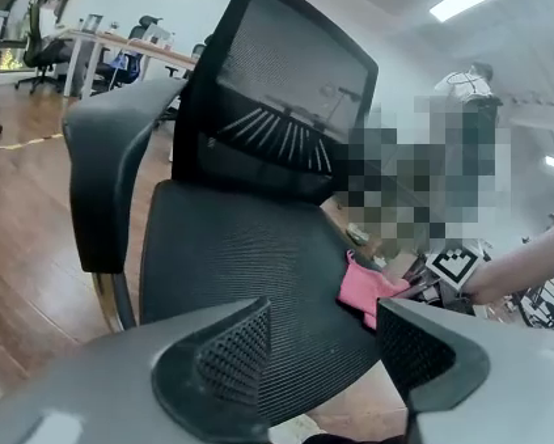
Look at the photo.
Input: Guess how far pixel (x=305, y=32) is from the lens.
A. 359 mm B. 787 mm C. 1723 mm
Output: A
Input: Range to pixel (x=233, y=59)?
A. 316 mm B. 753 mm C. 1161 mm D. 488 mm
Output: A
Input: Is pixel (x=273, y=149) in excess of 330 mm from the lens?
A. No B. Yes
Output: B
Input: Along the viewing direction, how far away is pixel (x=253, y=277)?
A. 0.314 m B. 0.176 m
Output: A
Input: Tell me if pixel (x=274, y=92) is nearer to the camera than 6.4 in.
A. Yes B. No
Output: B
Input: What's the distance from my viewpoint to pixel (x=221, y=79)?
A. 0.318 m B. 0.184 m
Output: A
